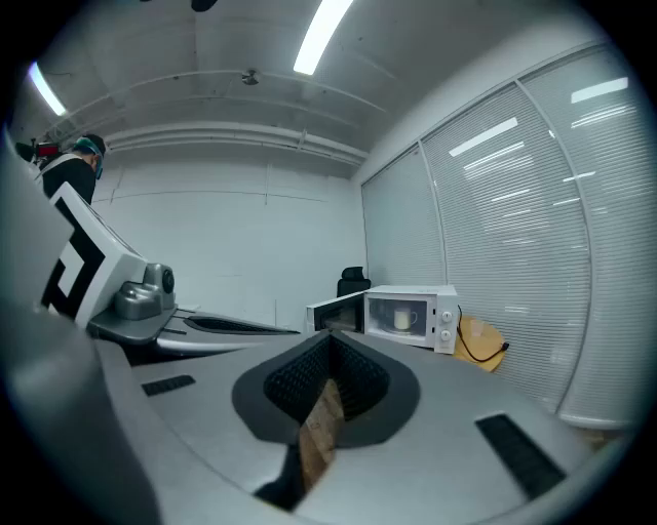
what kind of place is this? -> it's an indoor room with white walls, bright ceiling lights and big windows covered by blinds.
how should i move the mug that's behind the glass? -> open the door first, keep it upright
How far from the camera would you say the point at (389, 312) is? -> I'd estimate 99 cm.
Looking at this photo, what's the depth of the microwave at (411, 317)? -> Its depth is about 73 cm.
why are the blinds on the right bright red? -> they aren't red, they're whitish grey
